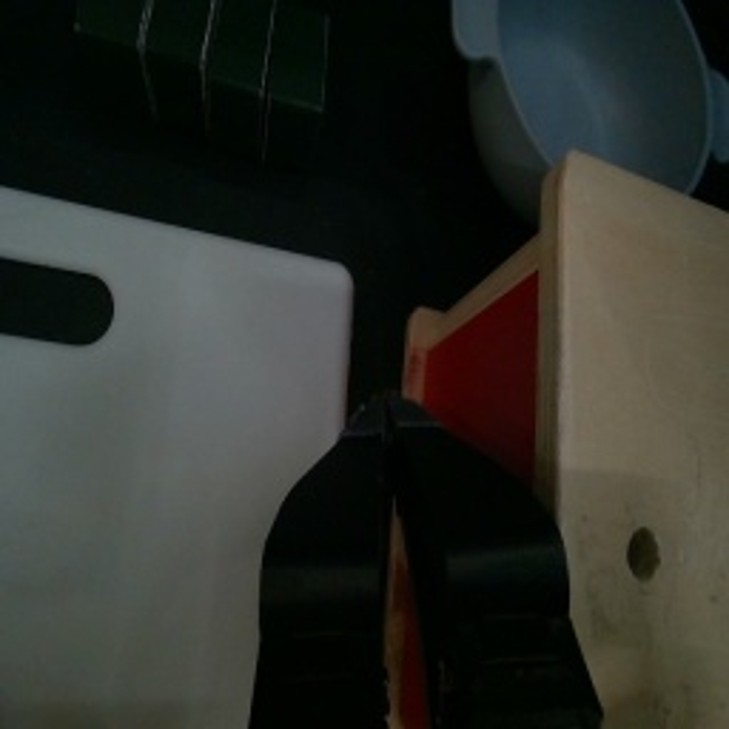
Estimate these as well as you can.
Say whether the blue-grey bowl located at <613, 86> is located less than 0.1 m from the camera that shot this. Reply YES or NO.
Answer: NO
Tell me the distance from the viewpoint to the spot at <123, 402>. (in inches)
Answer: 7.1 in
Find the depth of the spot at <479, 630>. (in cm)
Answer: 7.0 cm
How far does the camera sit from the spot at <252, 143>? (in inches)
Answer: 7.8 in
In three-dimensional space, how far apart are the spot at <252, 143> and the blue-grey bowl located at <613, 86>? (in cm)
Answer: 21.1 cm
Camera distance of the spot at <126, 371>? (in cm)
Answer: 18.2 cm
